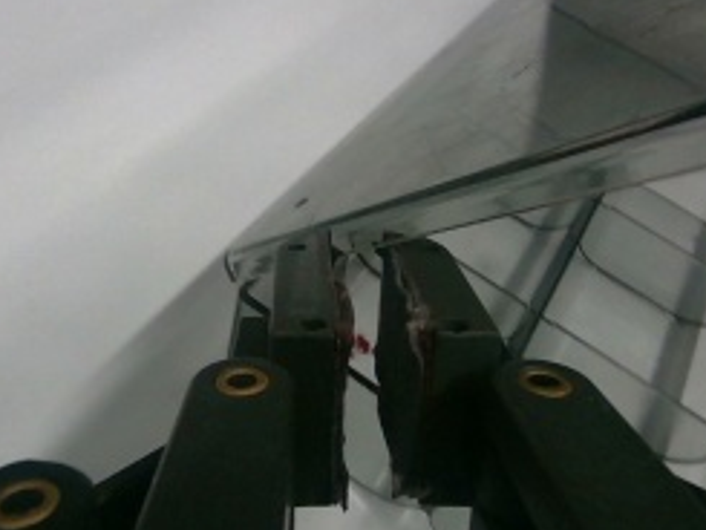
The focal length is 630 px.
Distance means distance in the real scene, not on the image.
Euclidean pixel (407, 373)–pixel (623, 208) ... 19.6 cm
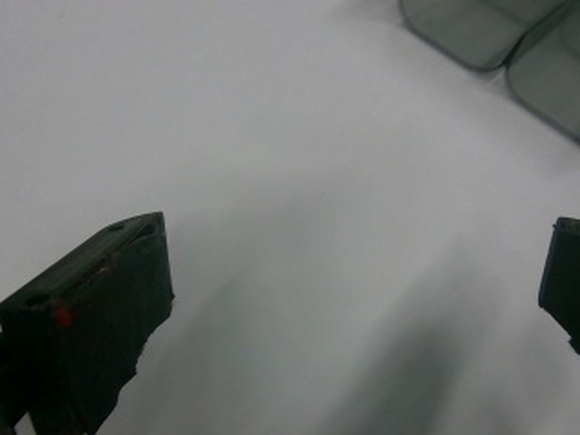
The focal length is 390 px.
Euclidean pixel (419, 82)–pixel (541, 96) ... 5.8 cm
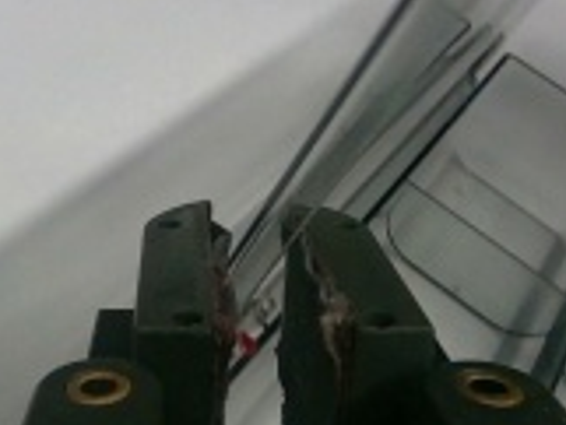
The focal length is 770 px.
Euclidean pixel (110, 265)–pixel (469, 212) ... 12.9 cm
